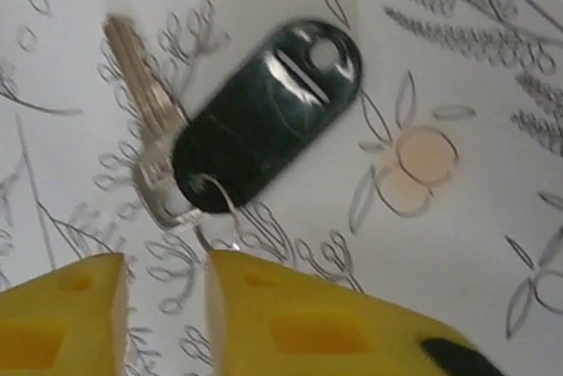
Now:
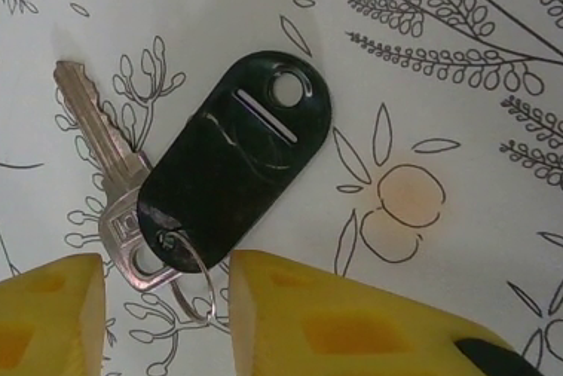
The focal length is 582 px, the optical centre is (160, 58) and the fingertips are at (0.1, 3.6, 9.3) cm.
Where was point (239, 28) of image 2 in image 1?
out of view
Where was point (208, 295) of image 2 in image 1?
[230, 235]
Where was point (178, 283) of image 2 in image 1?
[200, 225]
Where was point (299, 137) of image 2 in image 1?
[330, 98]
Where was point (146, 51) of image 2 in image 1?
[194, 11]
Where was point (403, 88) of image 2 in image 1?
[429, 60]
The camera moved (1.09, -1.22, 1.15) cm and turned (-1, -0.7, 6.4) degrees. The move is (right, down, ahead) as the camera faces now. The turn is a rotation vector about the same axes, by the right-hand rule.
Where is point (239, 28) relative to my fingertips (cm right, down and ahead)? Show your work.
Same point in image 1: out of view, so can't triangulate
Estimated depth: about 11.1 cm
Right of the camera = (x - centre x) * depth / focal length = (239 - 160) * 11.1 / 582 = 1.5 cm
Down from the camera = (y - centre y) * depth / focal length = (28 - 58) * 11.1 / 582 = -0.6 cm
From the fingertips = (right, down, depth) - fingertips = (1.5, -0.6, 11.1) - (0.1, 3.6, 9.3) = (1.4, -4.2, 1.8) cm
Between the fingers? no
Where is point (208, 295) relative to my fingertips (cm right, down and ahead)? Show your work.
Same point in image 1: (230, 235)
Lens distortion: small
Corrected for the turn = (230, 235) rotated by (1, 0.7, -6.4) degrees = (256, 215)
Parallax in y = 215 - 295 = -80 px
Pixels from centre = 215 - 58 = 157 px
Depth = (focal length * move down - pixels from centre * move ahead) / parallax = (582 * (-1.22) - 157 * 1.15) / (-80) = (-710.04 - 180.55) / (-80) = -890.59 / (-80) = 11.1 cm
Right of the camera = (x - centre x) * depth / focal length = (208 - 160) * 11.1 / 582 = 0.9 cm
Down from the camera = (y - centre y) * depth / focal length = (295 - 58) * 11.1 / 582 = 4.5 cm
From the fingertips = (right, down, depth) - fingertips = (0.9, 4.5, 11.1) - (0.1, 3.6, 9.3) = (0.8, 0.9, 1.8) cm
Between the fingers? maybe
